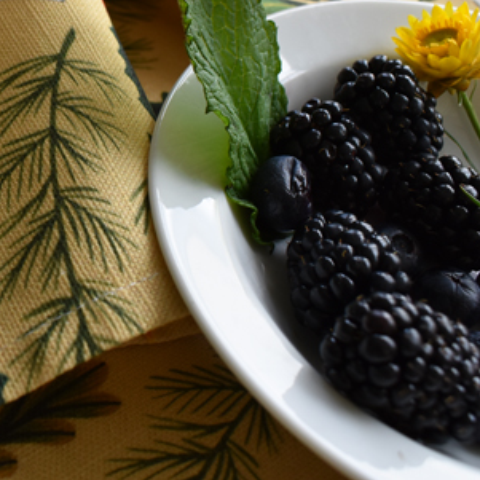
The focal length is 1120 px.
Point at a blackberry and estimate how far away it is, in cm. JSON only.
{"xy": [407, 367], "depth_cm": 17.1}
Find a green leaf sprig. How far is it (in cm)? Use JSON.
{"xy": [227, 51], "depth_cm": 20.5}
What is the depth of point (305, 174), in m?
0.202
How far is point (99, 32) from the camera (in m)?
0.216
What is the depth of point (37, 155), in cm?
19.9
